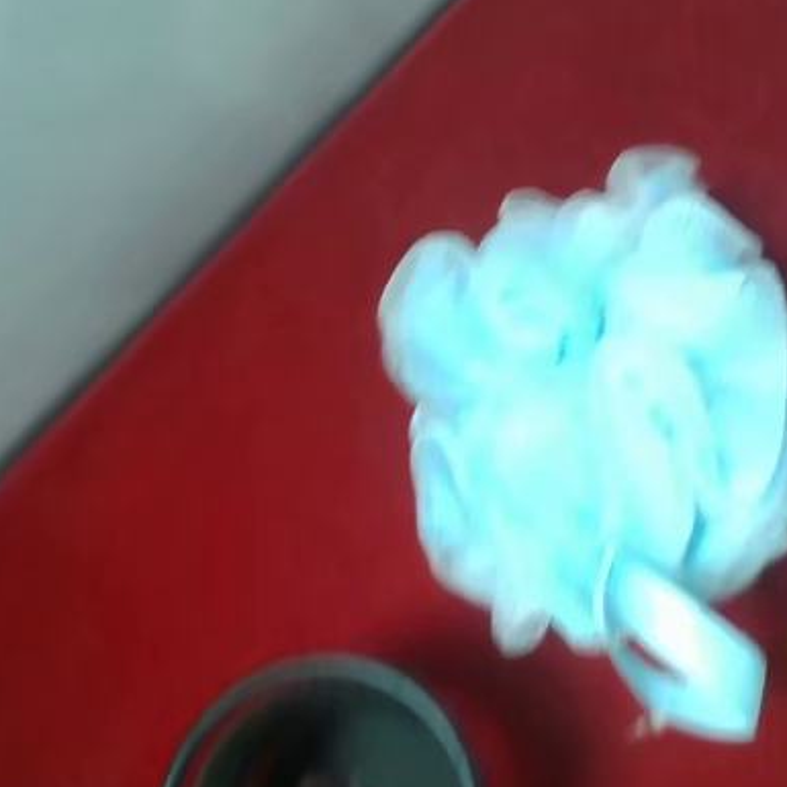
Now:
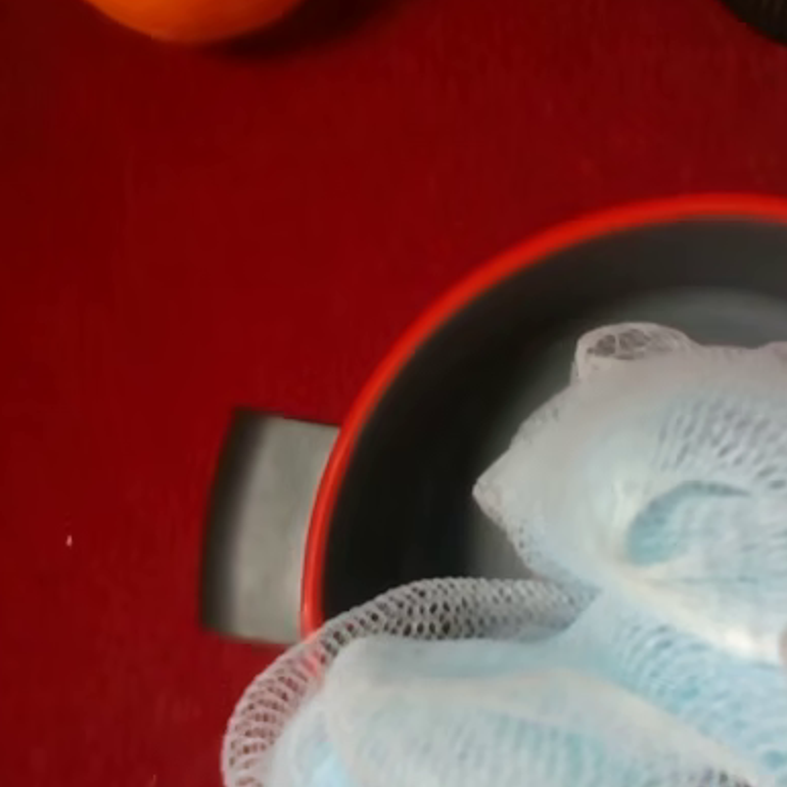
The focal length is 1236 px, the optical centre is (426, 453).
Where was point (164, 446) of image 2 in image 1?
out of view
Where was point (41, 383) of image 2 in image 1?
out of view
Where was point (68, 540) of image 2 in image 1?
out of view
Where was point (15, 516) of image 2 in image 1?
out of view
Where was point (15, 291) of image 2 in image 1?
out of view
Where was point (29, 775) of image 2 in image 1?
out of view
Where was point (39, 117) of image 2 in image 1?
out of view
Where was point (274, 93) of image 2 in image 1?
out of view
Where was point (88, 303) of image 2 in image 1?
out of view
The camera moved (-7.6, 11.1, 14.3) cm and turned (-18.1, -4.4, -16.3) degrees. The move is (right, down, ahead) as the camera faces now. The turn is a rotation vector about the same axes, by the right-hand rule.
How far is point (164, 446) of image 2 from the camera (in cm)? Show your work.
In image 1: out of view, so can't triangulate
Depth by eye ≈ 28.9 cm
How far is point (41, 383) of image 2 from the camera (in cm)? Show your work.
In image 1: out of view, so can't triangulate
Depth by eye ≈ 29.4 cm
